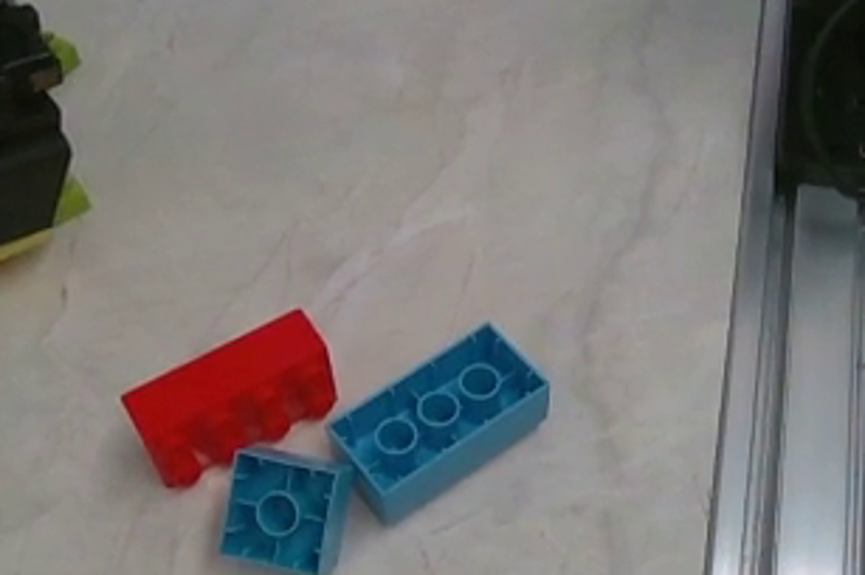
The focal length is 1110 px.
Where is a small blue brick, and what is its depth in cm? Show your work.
Location: (429, 429)
Opposite edges: (412, 372), (475, 469)
Span in the image = √((475 - 412)² + (469 - 372)²) = 116 px
True span ≈ 3.7 cm
Depth = focal length · true span / span in the image = 1110 · 3.7 / 116 = 35.4 cm
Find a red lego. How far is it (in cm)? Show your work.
Location: (260, 381)
Opposite edges: (147, 444), (328, 353)
Span in the image = √((328 - 147)² + (444 - 353)²) = 203 px
True span ≈ 6.2 cm
Depth = focal length · true span / span in the image = 1110 · 6.2 / 203 = 33.9 cm
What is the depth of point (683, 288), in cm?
38.6
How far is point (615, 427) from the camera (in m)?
0.36
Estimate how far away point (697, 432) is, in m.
0.35
